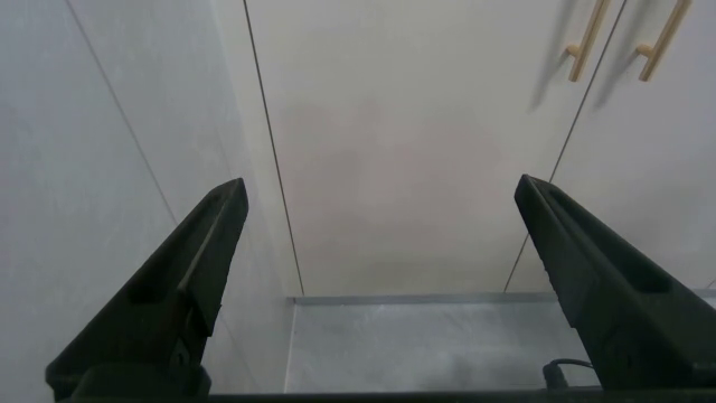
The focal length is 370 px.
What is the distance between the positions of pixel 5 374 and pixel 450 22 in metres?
0.430

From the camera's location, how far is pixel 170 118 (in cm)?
27.9

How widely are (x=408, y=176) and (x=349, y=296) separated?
1.028 ft

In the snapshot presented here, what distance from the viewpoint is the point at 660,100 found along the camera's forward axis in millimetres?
441

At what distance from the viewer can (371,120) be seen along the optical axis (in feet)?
1.534

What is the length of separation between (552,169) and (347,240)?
1.082ft

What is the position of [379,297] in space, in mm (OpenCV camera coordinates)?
(48, 200, 801)

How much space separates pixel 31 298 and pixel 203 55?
0.852ft

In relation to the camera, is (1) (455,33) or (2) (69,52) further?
(1) (455,33)

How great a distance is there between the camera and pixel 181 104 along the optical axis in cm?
29.8

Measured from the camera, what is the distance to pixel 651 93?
0.436 metres

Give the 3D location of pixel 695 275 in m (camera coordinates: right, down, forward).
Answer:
(0.641, 0.133, 0.682)

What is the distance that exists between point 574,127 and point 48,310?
0.541 meters

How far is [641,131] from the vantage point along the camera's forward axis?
0.470 m

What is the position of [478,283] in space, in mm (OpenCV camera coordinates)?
(239, 154, 722)

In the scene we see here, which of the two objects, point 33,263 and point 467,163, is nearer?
point 33,263

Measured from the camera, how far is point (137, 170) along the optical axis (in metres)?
0.237

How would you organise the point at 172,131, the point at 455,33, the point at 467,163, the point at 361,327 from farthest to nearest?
the point at 361,327, the point at 467,163, the point at 455,33, the point at 172,131

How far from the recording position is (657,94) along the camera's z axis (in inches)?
17.20

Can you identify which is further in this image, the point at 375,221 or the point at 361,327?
the point at 361,327

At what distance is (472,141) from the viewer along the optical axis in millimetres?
489

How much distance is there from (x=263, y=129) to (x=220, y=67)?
10.0cm

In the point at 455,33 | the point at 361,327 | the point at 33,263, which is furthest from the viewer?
the point at 361,327
